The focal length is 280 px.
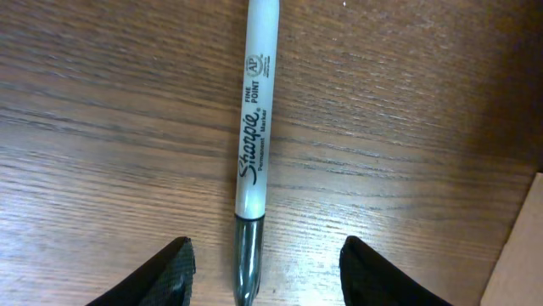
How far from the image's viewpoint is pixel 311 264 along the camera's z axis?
0.452 ft

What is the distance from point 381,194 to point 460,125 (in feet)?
0.165

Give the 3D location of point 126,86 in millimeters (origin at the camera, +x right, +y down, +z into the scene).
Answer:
(-53, -24, 99)

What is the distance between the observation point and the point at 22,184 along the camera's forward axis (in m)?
0.102

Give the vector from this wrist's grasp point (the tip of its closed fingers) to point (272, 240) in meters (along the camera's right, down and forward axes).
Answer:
(0.001, 0.007, 0.034)

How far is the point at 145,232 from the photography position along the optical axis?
0.381 feet

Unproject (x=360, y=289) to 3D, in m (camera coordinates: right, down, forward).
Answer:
(0.025, 0.039, 0.079)

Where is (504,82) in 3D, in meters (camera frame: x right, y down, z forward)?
(0.110, -0.034, 0.129)

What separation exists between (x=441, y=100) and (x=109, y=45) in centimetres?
13.9

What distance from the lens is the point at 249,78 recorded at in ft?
0.319

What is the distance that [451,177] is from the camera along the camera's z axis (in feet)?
0.458

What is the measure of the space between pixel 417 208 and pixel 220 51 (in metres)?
0.121

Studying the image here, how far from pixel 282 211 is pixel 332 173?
28mm

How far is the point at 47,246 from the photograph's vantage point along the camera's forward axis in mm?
110

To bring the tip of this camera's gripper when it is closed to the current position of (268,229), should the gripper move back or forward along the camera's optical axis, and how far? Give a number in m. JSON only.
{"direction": "forward", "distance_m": 0.032}

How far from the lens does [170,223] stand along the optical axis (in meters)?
0.117

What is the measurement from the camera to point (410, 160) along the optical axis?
13.1 cm

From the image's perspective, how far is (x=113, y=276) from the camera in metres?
0.119

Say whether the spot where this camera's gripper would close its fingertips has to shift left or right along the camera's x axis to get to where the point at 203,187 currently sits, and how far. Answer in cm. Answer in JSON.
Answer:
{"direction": "left", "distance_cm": 2.8}

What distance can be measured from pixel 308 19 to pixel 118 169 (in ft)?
0.307

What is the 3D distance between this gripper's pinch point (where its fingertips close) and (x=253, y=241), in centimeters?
2.1

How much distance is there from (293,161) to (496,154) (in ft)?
0.356

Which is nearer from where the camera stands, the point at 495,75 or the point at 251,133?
the point at 251,133

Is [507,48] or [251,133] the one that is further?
[507,48]
